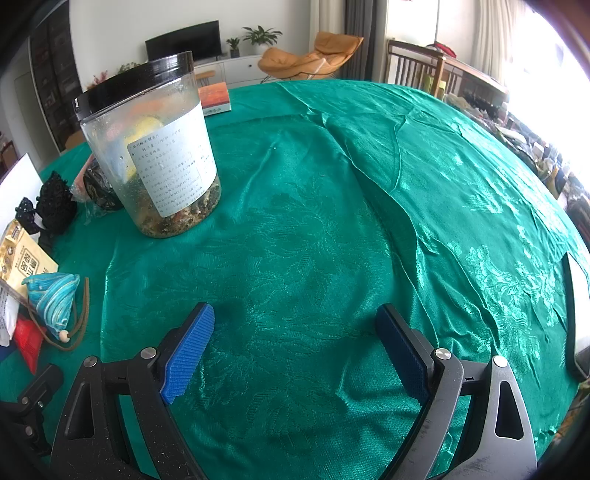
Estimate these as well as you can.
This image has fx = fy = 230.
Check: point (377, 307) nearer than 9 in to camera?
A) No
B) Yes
B

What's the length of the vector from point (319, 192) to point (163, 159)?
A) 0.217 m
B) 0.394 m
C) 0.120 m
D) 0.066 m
C

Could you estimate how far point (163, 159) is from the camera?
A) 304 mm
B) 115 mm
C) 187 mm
B

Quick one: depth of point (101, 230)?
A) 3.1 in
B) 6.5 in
B

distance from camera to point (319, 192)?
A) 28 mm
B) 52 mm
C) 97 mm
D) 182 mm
D

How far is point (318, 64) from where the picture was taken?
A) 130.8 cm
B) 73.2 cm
A

